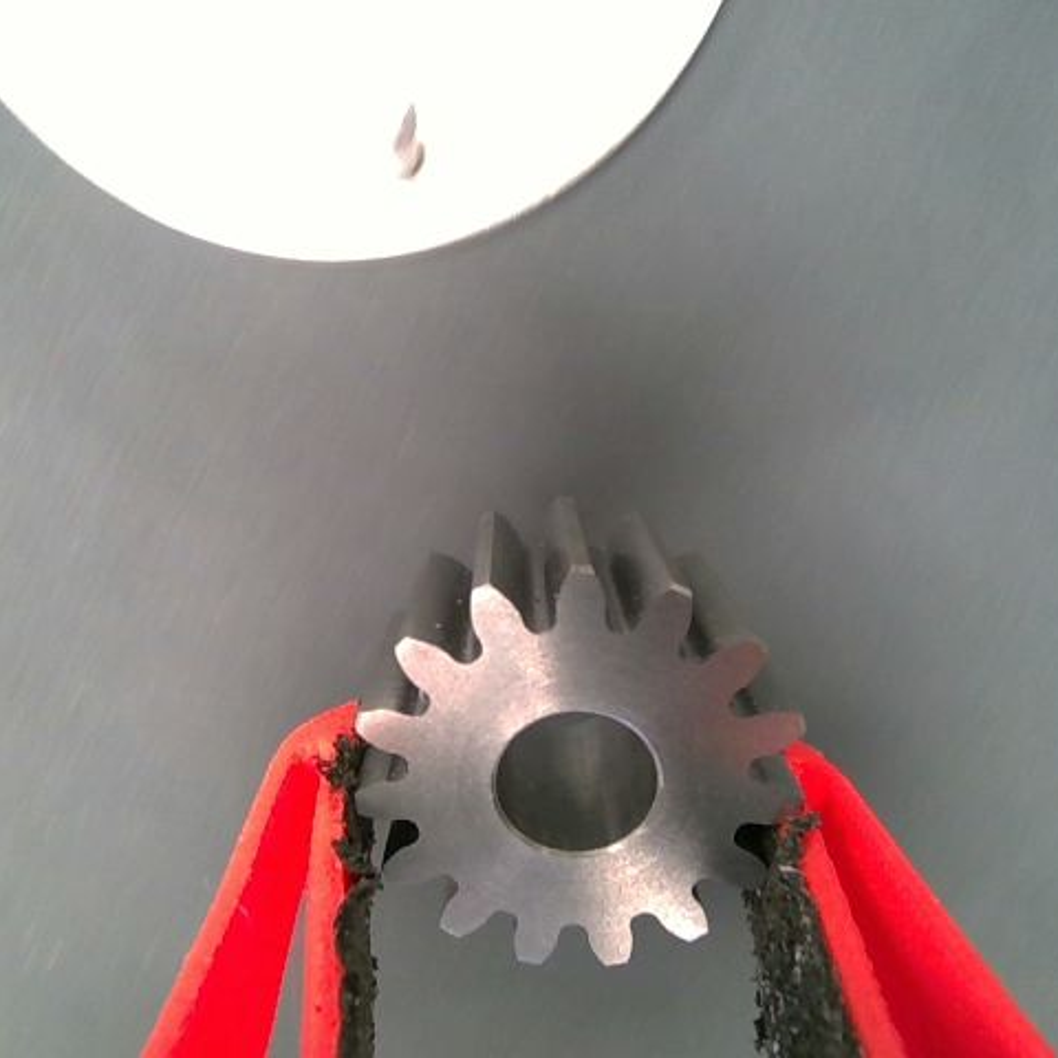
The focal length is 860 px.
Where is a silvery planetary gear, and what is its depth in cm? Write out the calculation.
Pixel: (571, 761)
Endpoints: (395, 655), (752, 823)
Size in the image = sqrt((752 - 395)**2 + (823 - 655)**2) = 395 px
Physical size ~ 3.7 cm
Distance = focal length * physical size / size in the image = 860 * 3.7 / 395 = 8.1 cm
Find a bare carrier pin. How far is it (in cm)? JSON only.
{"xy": [411, 142], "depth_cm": 13.5}
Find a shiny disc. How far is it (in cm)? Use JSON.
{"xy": [322, 111], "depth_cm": 13.4}
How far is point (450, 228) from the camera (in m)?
0.138
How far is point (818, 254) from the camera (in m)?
0.149
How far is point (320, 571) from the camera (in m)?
0.155
